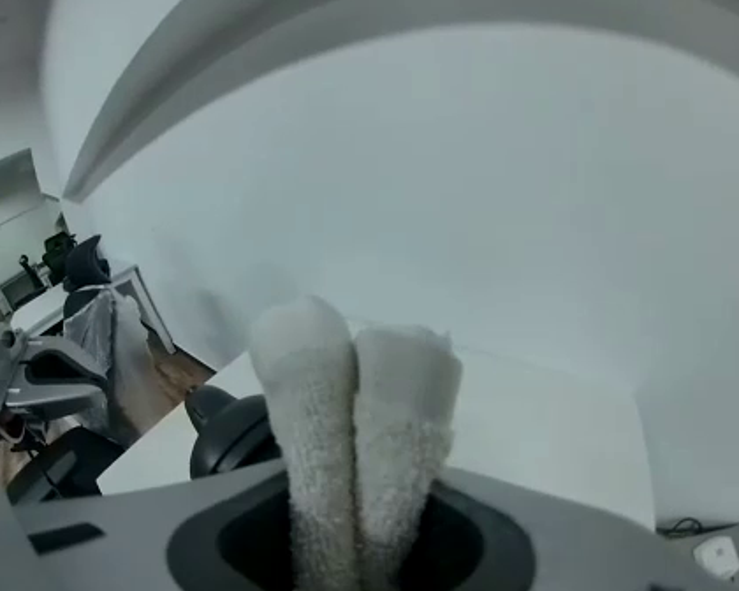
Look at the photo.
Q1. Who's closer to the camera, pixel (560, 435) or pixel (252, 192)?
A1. Pixel (560, 435) is in front.

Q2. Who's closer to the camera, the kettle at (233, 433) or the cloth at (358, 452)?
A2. The cloth is in front.

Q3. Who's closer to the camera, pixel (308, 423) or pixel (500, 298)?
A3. Pixel (308, 423) is in front.

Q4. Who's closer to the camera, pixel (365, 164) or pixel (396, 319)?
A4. Pixel (365, 164) is in front.

